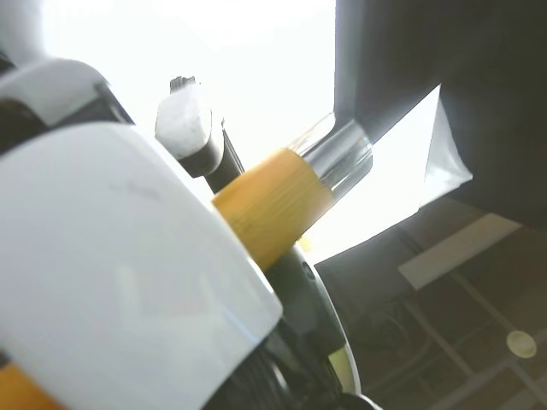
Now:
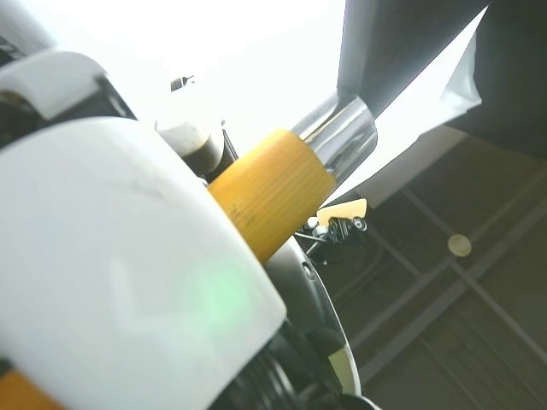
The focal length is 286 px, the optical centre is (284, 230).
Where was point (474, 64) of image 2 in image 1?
[454, 141]
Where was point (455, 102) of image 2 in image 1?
[445, 177]
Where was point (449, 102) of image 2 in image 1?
[437, 176]
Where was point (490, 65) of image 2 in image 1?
[470, 145]
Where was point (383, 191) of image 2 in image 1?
[427, 273]
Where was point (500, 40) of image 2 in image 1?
[470, 126]
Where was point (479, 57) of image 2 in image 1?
[457, 138]
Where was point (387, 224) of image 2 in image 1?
[433, 309]
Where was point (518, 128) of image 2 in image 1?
[536, 207]
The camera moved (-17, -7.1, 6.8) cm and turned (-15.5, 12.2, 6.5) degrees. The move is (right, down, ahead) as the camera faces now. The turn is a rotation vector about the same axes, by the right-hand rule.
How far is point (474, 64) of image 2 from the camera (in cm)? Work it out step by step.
Match in image 1: (454, 141)
Lens distortion: too large to triangulate
Depth ≈ 57.4 cm
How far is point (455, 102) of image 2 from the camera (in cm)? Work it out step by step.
Match in image 1: (445, 177)
Lens distortion: too large to triangulate
Depth ≈ 64.0 cm
